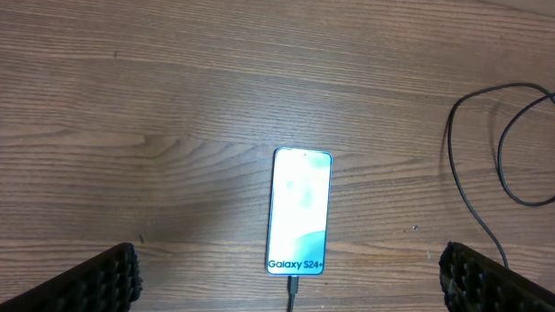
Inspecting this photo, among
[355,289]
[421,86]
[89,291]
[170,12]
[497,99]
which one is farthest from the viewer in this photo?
[497,99]

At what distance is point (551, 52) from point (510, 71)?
0.309 ft

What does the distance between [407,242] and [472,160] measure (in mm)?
164

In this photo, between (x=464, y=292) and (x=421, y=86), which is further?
(x=421, y=86)

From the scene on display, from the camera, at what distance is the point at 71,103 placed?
13.07 inches

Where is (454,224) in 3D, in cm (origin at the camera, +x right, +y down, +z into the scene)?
(26.1, 10.2, 42.9)

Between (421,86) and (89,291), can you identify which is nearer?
(89,291)

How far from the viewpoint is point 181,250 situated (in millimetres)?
349

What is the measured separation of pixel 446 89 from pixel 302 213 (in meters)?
0.290

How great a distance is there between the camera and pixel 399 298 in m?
0.405

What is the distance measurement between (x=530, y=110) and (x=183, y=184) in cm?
54.5

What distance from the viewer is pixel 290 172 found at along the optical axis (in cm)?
37.1

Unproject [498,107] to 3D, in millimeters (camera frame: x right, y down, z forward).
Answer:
(348, -77, 455)

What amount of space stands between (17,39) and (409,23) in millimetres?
498

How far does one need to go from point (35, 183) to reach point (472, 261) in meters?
0.401

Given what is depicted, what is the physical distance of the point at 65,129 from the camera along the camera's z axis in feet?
1.081

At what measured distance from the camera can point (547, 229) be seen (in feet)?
1.523

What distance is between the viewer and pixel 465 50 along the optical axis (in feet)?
1.466

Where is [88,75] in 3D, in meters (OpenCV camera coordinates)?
(-0.218, -0.093, 0.337)

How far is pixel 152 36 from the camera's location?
1.158 ft

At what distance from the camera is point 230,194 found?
0.364m

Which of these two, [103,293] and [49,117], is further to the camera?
[49,117]

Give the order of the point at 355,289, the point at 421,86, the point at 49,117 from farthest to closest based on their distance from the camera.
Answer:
the point at 421,86 → the point at 355,289 → the point at 49,117
